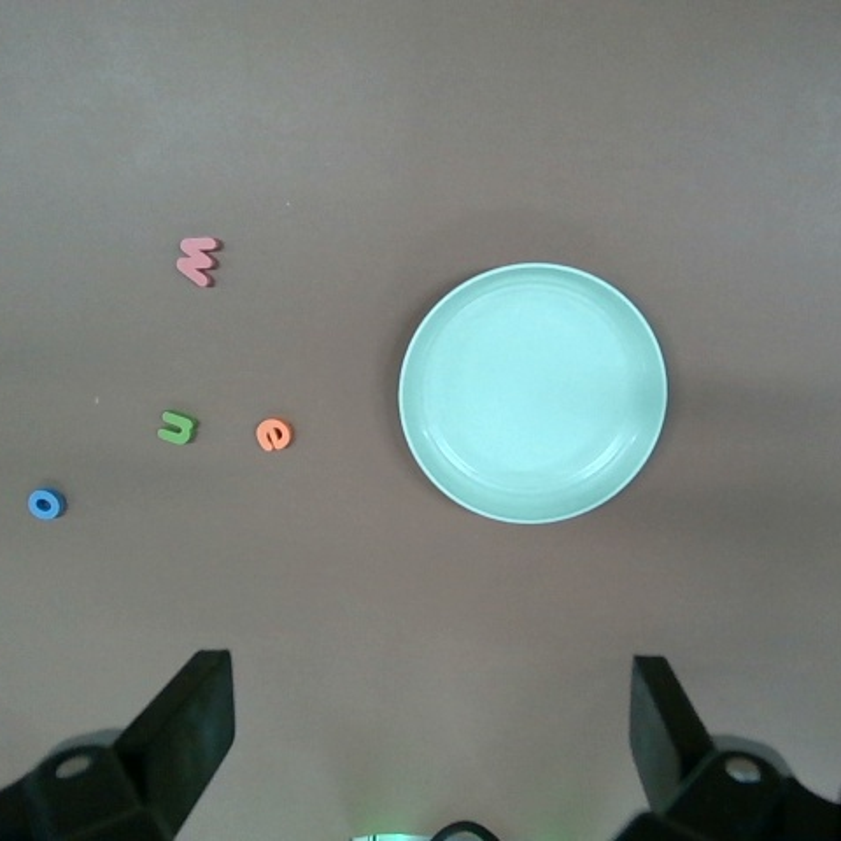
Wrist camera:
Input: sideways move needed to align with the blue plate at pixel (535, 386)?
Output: 54 millimetres to the right.
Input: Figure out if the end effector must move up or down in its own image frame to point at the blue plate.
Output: Up.
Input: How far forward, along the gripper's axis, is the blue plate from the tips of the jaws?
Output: About 365 millimetres.
